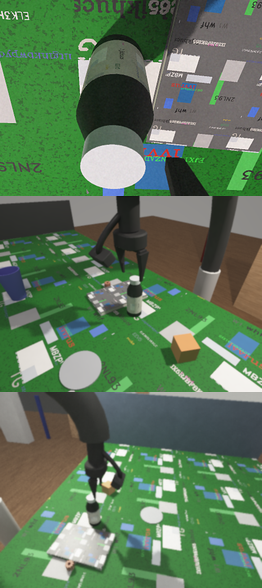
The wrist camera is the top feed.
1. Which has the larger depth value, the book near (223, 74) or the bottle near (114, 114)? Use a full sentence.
When the book near (223, 74) and the bottle near (114, 114) are compared by camera distance, the farther is the book.
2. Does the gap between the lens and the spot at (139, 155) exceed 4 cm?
yep
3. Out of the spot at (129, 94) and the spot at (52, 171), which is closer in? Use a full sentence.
Looking at the spot at (129, 94) and the spot at (52, 171), what sits nearer the lens is the spot at (129, 94).
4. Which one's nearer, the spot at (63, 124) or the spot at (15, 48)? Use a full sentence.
Comparing the spot at (63, 124) and the spot at (15, 48), the smaller distance from the camera belongs to the spot at (15, 48).
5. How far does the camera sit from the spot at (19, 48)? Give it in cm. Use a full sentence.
The image puts the spot at (19, 48) at a depth of 20.4 cm.
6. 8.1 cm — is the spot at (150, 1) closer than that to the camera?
nope
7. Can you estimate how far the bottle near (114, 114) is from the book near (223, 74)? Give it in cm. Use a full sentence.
The actual distance between the book near (223, 74) and the bottle near (114, 114) is close to 13.1 cm.
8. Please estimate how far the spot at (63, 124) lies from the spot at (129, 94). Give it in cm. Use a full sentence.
In the real scene, the spot at (63, 124) and the spot at (129, 94) are separated by 14.8 cm, point to point.
